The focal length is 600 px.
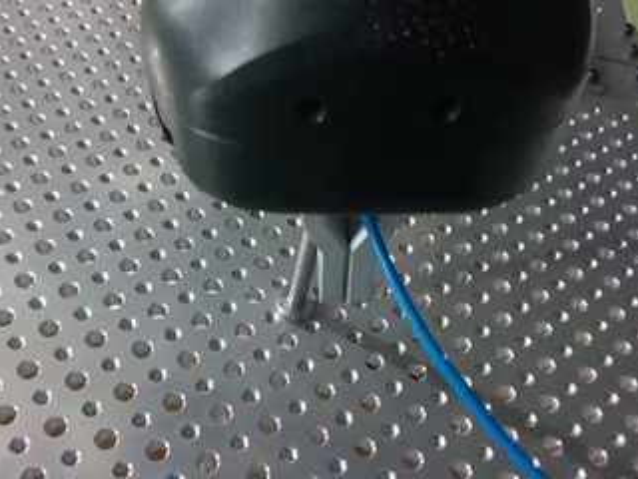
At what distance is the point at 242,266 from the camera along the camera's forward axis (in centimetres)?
29.2

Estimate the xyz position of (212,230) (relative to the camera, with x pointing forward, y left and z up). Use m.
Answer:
(0.304, 0.054, 0.005)

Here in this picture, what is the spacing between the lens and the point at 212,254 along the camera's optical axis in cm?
29.4

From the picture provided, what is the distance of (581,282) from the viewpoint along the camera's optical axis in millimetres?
322

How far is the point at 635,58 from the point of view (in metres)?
0.474

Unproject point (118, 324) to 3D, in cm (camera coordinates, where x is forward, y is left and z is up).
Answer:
(26.2, 8.8, -3.7)

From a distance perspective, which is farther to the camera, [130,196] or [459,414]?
[130,196]

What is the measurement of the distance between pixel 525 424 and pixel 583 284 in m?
0.093

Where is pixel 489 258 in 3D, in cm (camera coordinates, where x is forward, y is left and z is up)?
(32.2, -8.9, -1.0)

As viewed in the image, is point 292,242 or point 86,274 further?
point 292,242

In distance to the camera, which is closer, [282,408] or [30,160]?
[282,408]

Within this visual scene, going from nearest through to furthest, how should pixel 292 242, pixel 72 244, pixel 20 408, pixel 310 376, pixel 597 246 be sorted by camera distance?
pixel 20 408 → pixel 310 376 → pixel 72 244 → pixel 292 242 → pixel 597 246

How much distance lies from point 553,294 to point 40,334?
245 millimetres

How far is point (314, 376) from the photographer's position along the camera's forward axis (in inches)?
10.32

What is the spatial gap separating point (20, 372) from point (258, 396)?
3.85 inches

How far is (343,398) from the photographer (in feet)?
0.847

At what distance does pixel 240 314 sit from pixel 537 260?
6.39 inches

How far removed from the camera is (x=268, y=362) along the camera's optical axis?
26.3cm

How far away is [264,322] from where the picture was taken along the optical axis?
275mm

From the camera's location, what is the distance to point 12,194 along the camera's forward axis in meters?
0.296

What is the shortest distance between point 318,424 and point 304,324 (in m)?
0.048

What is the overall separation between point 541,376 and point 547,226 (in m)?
0.097

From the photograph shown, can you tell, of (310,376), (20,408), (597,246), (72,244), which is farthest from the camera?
(597,246)
